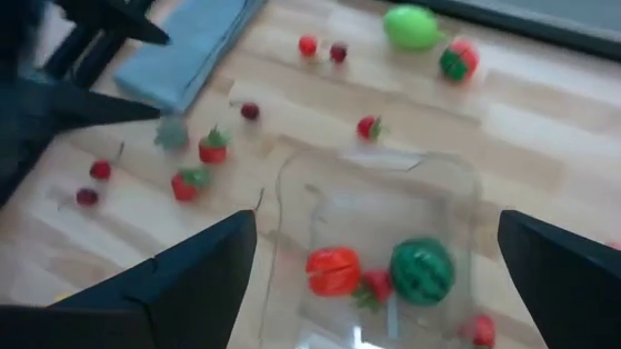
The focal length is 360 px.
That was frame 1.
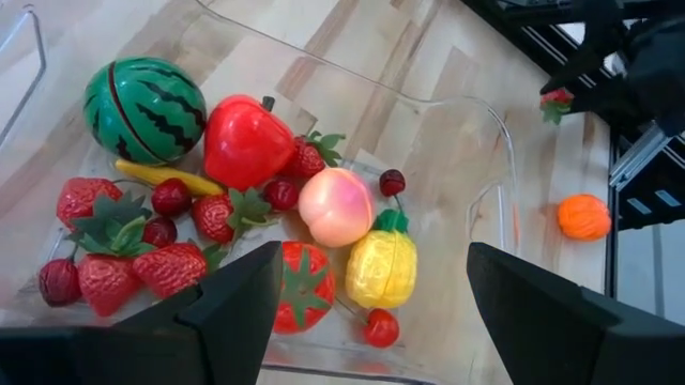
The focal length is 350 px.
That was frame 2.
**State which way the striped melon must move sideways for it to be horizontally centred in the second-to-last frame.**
left

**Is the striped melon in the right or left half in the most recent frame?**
left

